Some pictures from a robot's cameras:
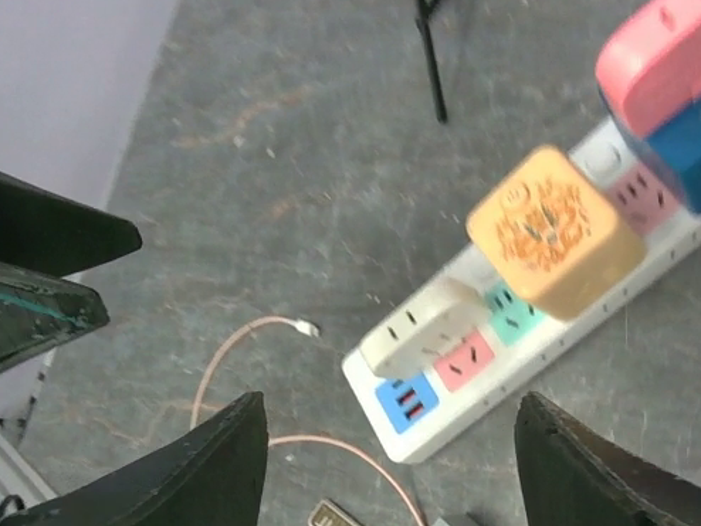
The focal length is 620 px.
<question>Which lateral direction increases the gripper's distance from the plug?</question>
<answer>left</answer>
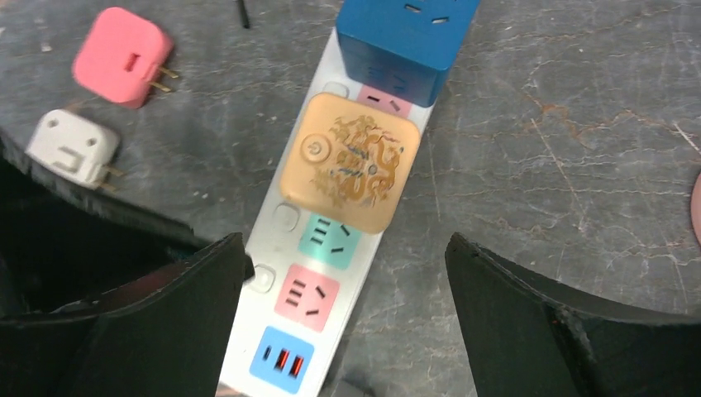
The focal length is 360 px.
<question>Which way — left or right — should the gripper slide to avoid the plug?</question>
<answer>right</answer>
